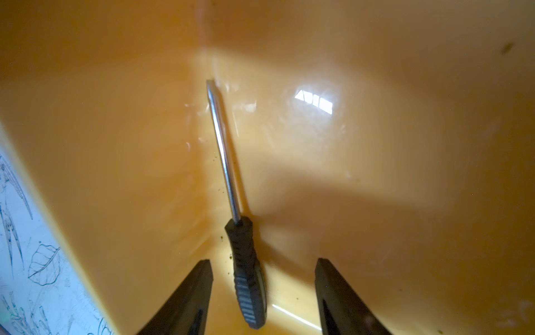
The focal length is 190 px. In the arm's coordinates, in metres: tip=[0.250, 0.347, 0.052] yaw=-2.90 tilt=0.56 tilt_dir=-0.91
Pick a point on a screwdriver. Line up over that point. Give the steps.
Screwdriver: at (246, 270)
Where the gripper would land: (272, 254)
Gap right in the image ≈ -0.014 m
Gap up in the image ≈ -0.006 m
Image right, in the arm's axes = (cos(yaw), sin(yaw)) = (cos(-2.90), sin(-2.90)) = (-0.971, -0.239)
Image up, in the arm's axes = (-sin(yaw), cos(yaw)) = (0.239, -0.971)
Move = gap right * image right + gap up * image up = -0.014 * (-0.971, -0.239) + (-0.006) * (0.239, -0.971) = (0.012, 0.009) m
Goal = tip + move = (0.250, 0.347) + (0.012, 0.009) = (0.262, 0.356) m
Length of the move = sqrt(0.012^2 + 0.009^2) = 0.015 m
Lined up already (within 0.02 m)? 0.015 < 0.02, so yes
